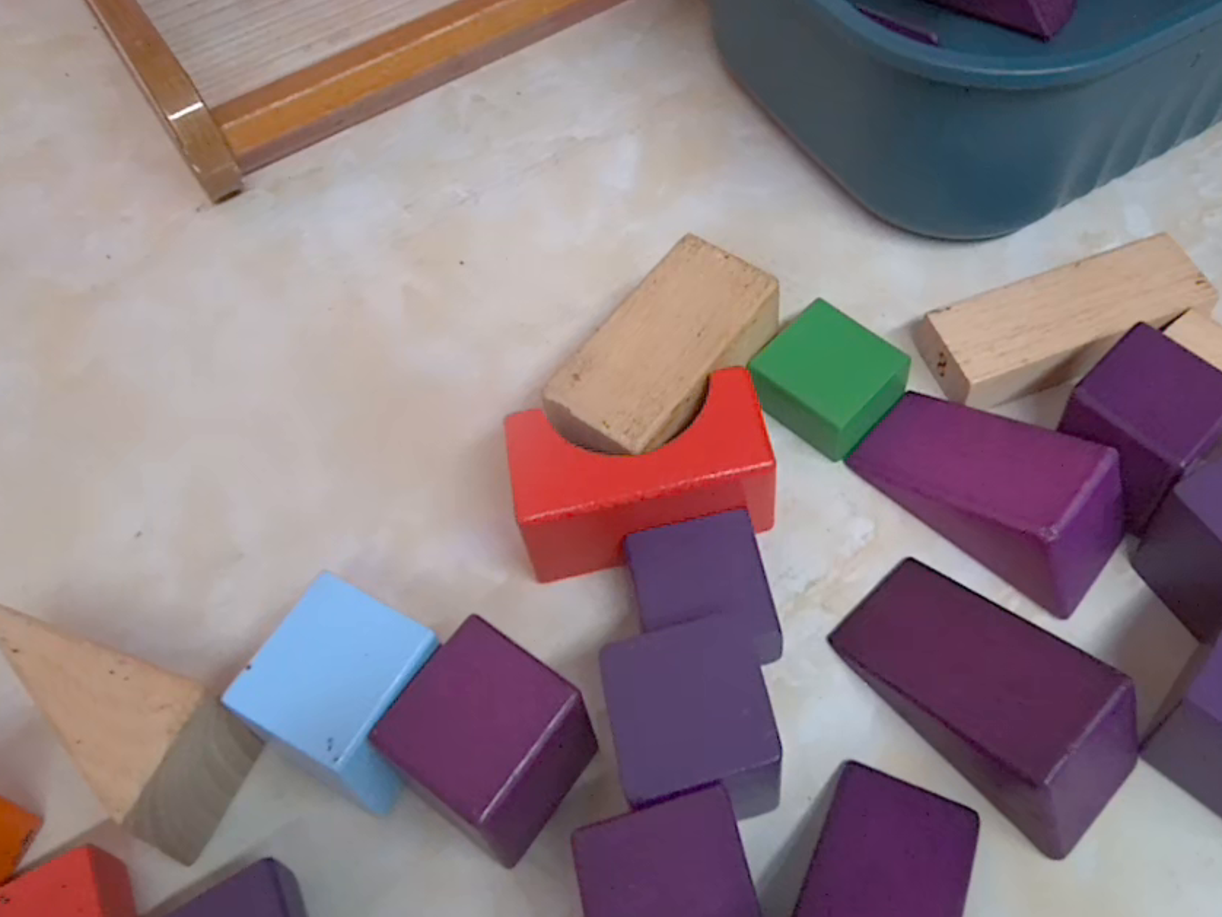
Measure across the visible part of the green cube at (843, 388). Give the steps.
Actual size ≈ 3.4 cm
Edges: (773, 338), (883, 417)
Size in pixels = √((883 − 773)² + (417 − 338)²) = 135 px
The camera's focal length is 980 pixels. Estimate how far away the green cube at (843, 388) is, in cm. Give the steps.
Distance = focal length × actual size / size in pixels = 980 × 3.4 / 135 = 24.7 cm
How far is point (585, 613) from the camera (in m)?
0.227
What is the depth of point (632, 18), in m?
0.352
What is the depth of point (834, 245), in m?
0.290
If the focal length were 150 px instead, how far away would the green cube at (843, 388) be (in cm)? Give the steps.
Distance = focal length × actual size / size in pixels = 150 × 3.4 / 135 = 3.8 cm
